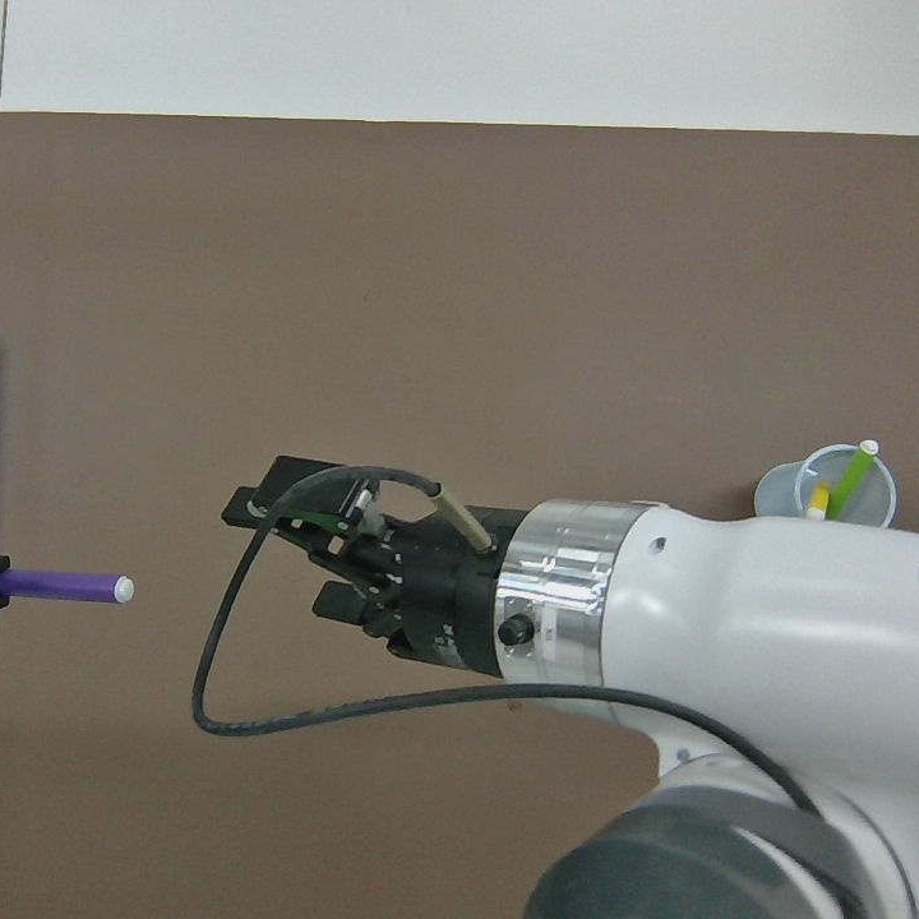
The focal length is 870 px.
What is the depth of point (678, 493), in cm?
88.5
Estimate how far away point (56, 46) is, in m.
0.939
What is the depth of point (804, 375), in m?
0.896
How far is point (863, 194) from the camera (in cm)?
92.9
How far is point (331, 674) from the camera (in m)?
0.852
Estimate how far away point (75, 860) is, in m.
0.820
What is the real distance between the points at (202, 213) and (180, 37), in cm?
19.9
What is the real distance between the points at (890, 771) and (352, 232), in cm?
74.7
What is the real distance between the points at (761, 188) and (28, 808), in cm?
96.9
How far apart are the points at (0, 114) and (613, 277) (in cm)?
67.1
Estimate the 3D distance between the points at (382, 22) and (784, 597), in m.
0.851
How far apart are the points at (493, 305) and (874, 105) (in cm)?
47.1
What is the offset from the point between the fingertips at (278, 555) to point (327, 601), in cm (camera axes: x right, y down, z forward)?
2.7, 3.0, 2.0
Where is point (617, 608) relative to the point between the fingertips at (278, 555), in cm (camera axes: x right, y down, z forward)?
14.3, 0.0, -17.7
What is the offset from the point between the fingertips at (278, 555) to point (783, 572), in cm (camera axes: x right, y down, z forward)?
19.1, -1.7, -20.6
